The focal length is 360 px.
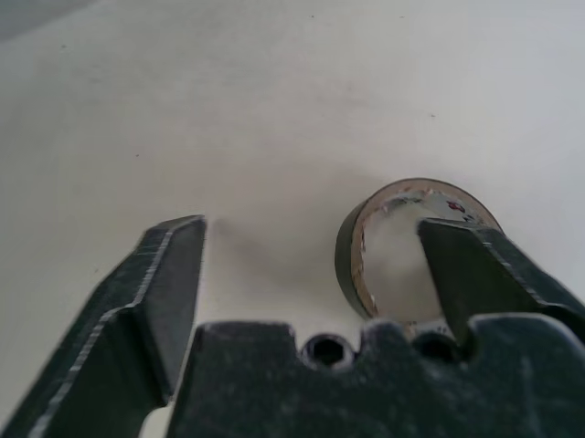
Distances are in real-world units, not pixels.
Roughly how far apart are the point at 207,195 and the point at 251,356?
6.8 centimetres

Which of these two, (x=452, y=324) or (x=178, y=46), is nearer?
(x=452, y=324)

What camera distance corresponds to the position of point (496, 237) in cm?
7.7

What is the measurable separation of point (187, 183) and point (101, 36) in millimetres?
57

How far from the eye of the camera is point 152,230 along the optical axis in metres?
0.081

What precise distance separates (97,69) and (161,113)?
25 mm

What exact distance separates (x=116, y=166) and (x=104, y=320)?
0.219ft

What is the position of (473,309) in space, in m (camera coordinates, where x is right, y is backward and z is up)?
(0.041, -0.079, -0.020)

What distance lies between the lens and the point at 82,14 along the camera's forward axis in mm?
116

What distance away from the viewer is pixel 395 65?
5.03 inches

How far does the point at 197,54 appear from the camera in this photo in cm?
12.0

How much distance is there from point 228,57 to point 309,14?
33 millimetres

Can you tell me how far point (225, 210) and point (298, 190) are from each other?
0.077 ft

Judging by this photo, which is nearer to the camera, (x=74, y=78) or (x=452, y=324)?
(x=452, y=324)

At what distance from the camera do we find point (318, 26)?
5.00 inches

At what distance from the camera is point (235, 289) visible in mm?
107

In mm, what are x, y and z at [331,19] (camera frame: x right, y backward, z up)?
(15, -128, 70)

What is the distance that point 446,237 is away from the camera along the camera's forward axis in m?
0.094

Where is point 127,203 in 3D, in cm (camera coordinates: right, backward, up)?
(-4.9, -10.9, 0.4)

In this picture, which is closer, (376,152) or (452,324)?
(452,324)

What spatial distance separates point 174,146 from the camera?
114 millimetres
